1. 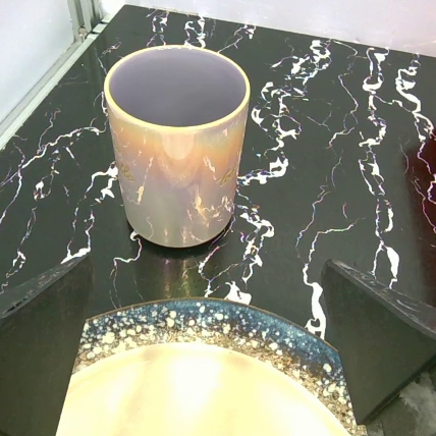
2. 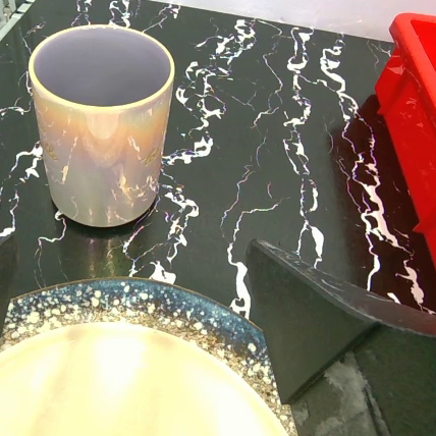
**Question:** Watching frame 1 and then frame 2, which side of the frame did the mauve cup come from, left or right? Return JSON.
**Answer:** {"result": "right"}

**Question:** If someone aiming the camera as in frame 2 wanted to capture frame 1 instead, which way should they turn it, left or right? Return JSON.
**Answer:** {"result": "left"}

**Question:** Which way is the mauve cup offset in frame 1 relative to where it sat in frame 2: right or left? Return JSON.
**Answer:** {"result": "right"}

